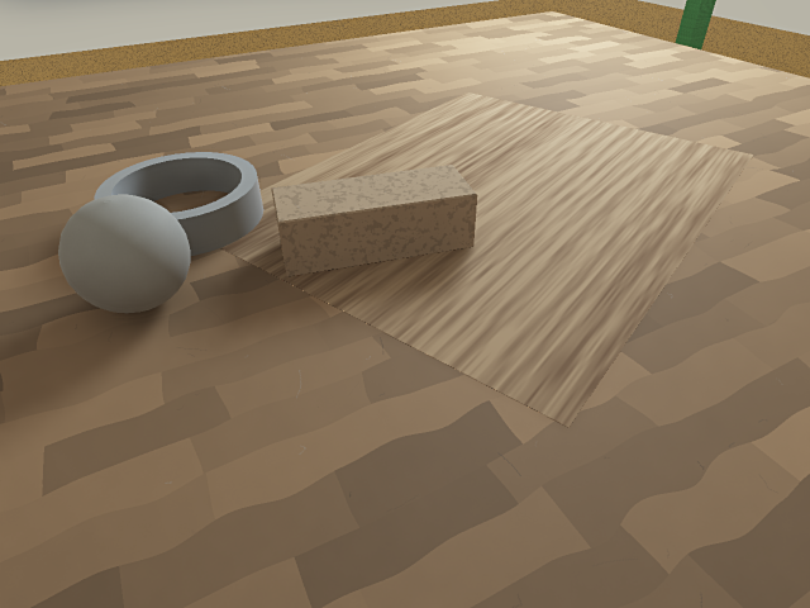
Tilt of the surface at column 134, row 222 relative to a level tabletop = 36°
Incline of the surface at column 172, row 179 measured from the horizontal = 90°
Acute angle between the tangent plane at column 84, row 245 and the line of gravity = 40°
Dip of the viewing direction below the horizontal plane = 38°
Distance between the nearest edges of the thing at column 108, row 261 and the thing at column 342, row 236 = 0.044 metres
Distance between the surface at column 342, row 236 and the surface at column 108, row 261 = 0.110 metres
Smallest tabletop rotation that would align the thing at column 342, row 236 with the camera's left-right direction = 15°
